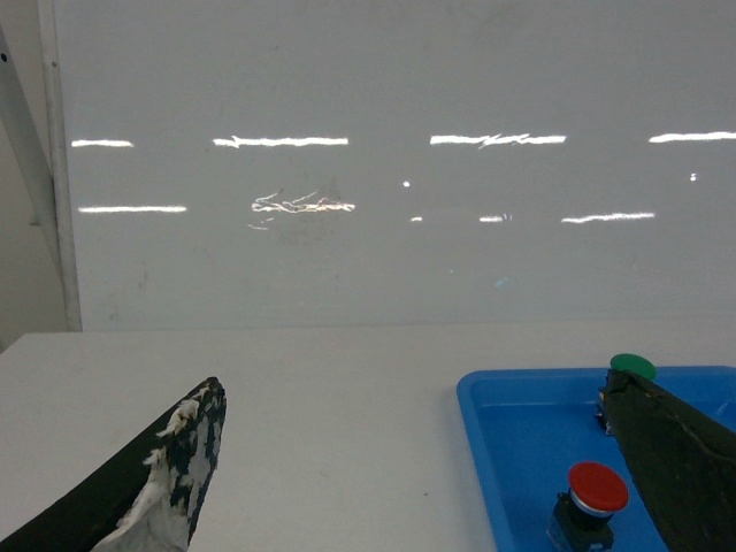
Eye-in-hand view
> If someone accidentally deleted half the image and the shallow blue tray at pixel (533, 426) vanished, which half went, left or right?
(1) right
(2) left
1
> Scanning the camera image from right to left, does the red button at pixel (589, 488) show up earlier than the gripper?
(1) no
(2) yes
2
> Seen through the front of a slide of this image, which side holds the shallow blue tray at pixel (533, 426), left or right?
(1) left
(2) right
2
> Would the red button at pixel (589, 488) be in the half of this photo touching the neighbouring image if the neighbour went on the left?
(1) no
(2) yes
1
